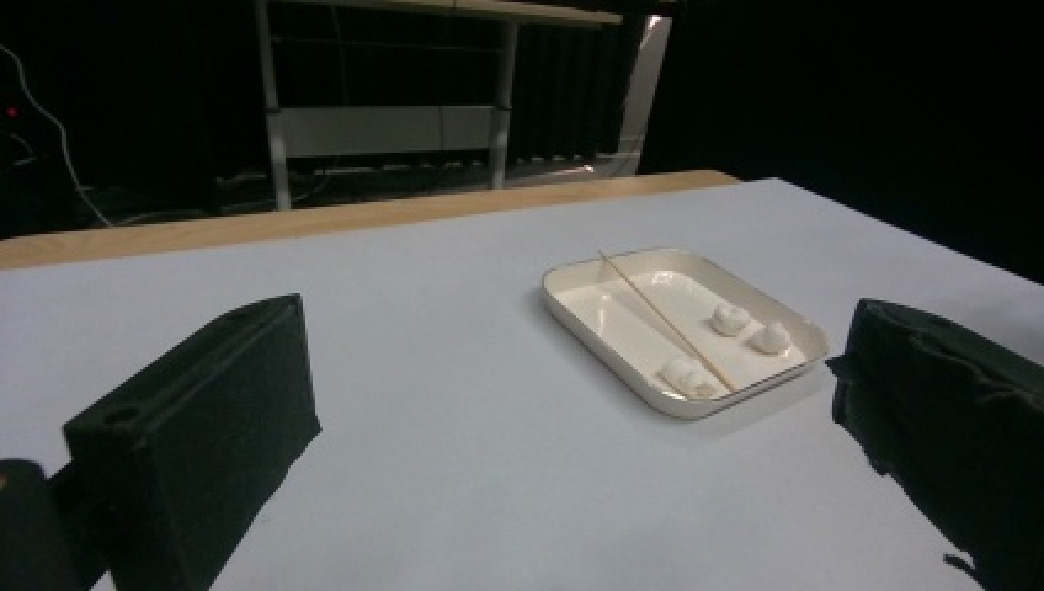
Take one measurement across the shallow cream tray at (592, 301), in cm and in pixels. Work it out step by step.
Real span ≈ 15.5 cm
Edge pixels: (569, 267), (770, 387)
Span in the image = sqrt((770 - 569)^2 + (387 - 267)^2) = 234 px
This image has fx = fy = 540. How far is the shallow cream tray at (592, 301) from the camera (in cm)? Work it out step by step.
Depth = focal length * real span / span in the image = 540 * 15.5 / 234 = 35.8 cm
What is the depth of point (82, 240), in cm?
41.1
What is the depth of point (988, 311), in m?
0.443
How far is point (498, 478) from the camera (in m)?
0.241
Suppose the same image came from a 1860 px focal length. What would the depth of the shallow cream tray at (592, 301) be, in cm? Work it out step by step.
Depth = focal length * real span / span in the image = 1860 * 15.5 / 234 = 123.2 cm
